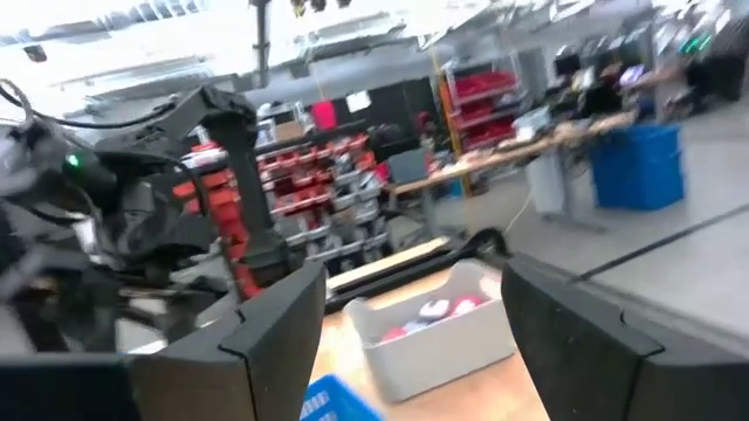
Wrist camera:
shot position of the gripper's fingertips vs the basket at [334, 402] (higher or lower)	Higher
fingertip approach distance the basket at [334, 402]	21.5 centimeters
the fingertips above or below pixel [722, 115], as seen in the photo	Below
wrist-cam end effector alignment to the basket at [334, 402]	Left by 5.7 centimeters, down by 28.5 centimeters
